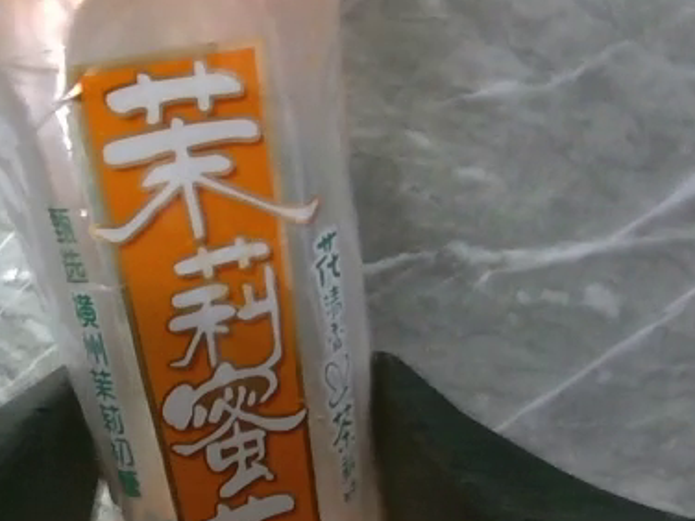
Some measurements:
Query: The spot at (318, 141) vs the spot at (372, 274), which is nearer the lens? Reply in plain English.
Result: Between the spot at (318, 141) and the spot at (372, 274), the one that comes first in depth is the spot at (318, 141).
Query: Give the 3D distance separating the spot at (572, 405) and the spot at (6, 431). Reply in plain English.
Result: A string stretched from the spot at (572, 405) to the spot at (6, 431) would measure 12 cm.
Query: Looking at this photo, what's the depth of the spot at (67, 379)? Reply in plain English.
Result: The image puts the spot at (67, 379) at a depth of 12 cm.
Query: How far does the spot at (6, 431) lie from the point of view of this shot? Reply in plain English.
Result: The spot at (6, 431) has a depth from the camera of 9 cm.
Query: What's the difference between how far the spot at (572, 405) is and how far the spot at (359, 23) is from the camera? Reply in plain English.
Result: Relative to the camera, the spot at (572, 405) is deeper than the spot at (359, 23) by 3 cm.
Query: Tell me how far it is between the spot at (444, 41) and the spot at (372, 274). Reply in plain English.
Result: The segment joining the spot at (444, 41) and the spot at (372, 274) has a length of 5 cm.
Query: What's the distance from my viewpoint to the spot at (444, 41)? Reply in plain English.
Result: In this image, the depth of the spot at (444, 41) is roughly 14 cm.
Query: How far do you reckon the spot at (67, 379) is from the spot at (318, 141)? Reply in plain English.
Result: The actual distance between the spot at (67, 379) and the spot at (318, 141) is close to 6 cm.
